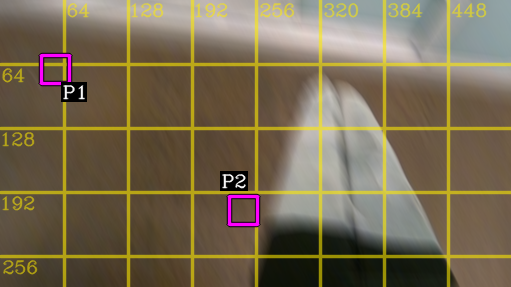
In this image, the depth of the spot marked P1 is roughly 30 in.
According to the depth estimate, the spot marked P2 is 27 in from the camera.
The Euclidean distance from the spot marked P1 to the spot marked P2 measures 18 in.
